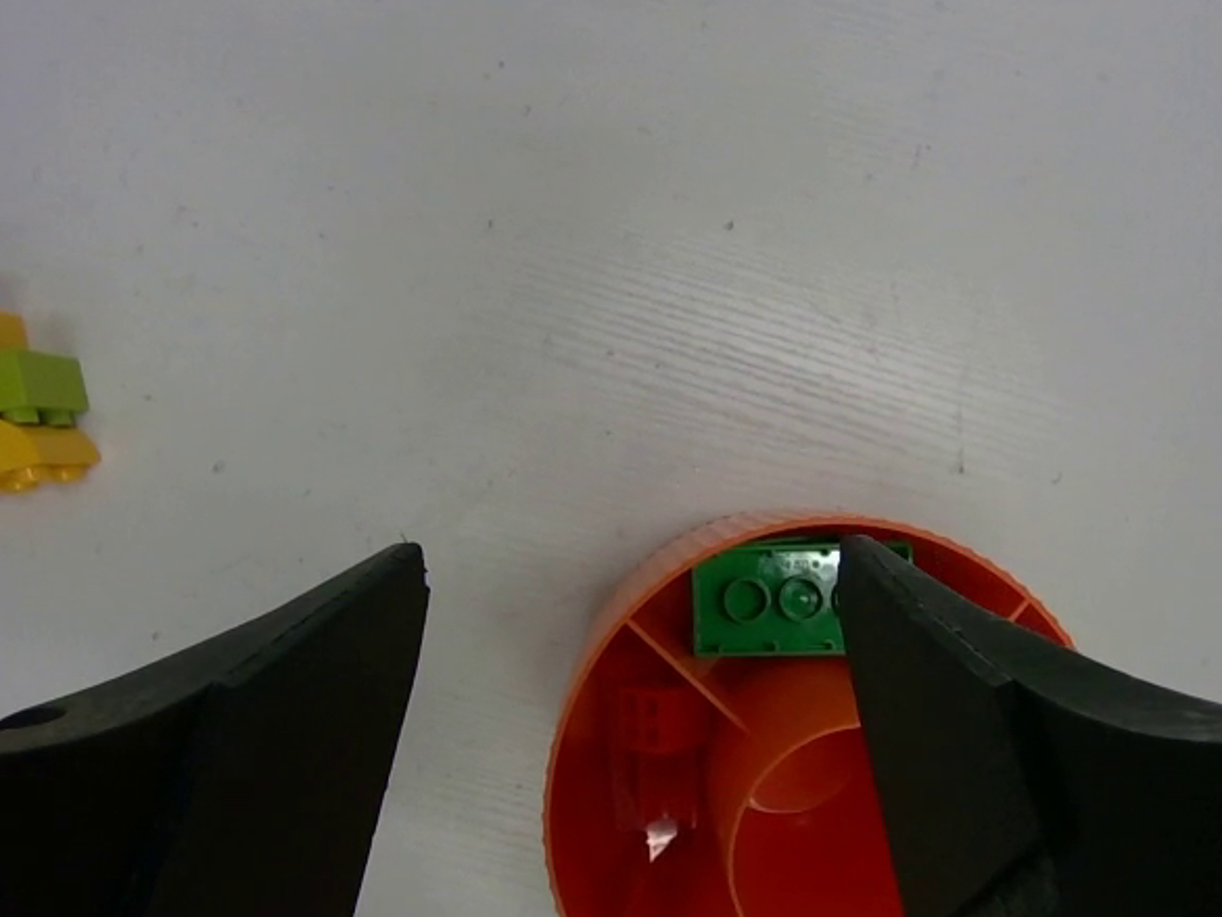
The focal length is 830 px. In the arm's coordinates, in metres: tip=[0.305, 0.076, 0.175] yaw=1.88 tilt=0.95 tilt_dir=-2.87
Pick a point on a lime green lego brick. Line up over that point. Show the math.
Lime green lego brick: pixel (36, 387)
Where the gripper would land: (626, 534)
Offset right in the picture ≈ -0.193 m
Offset up in the picture ≈ 0.051 m
Picture right, in the arm's axes = (cos(yaw), sin(yaw)) = (cos(1.88), sin(1.88)) = (-0.304, 0.953)
Picture up, in the arm's axes = (-sin(yaw), cos(yaw)) = (-0.953, -0.304)
Move = offset right × picture right + offset up × picture up = -0.193 × (-0.304, 0.953) + 0.051 × (-0.953, -0.304) = (0.010, -0.199) m
Goal = tip + move = (0.305, 0.076) + (0.010, -0.199) = (0.315, -0.123) m
Distance to move = √(0.010² + (-0.199)²) = 0.199 m
Lined up to begin with (within 0.02 m)? 0.199 ≥ 0.02, so no
